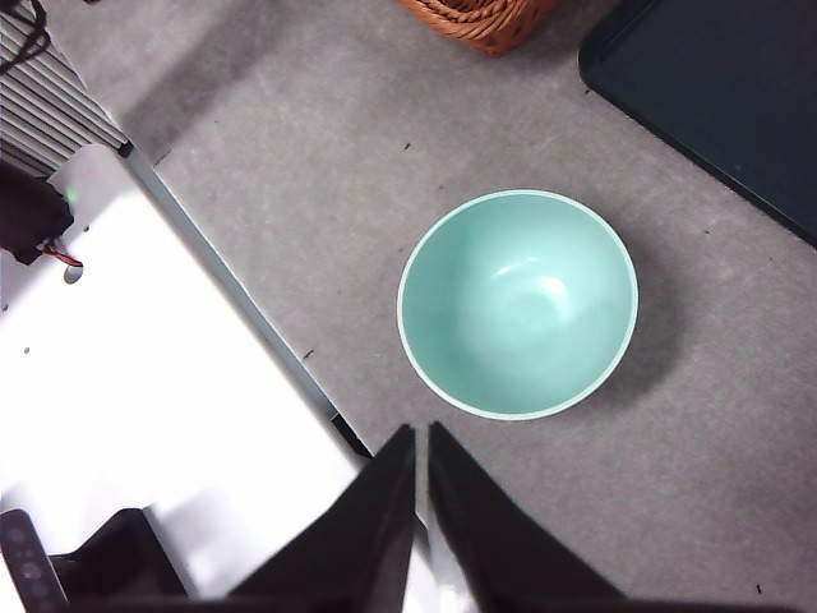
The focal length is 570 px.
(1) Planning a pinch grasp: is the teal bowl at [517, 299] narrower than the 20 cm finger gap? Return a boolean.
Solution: true
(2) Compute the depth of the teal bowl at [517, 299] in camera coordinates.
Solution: 33.9 cm
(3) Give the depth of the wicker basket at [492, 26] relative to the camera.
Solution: 33.4 cm
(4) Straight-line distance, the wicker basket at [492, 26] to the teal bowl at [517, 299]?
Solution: 15.9 cm
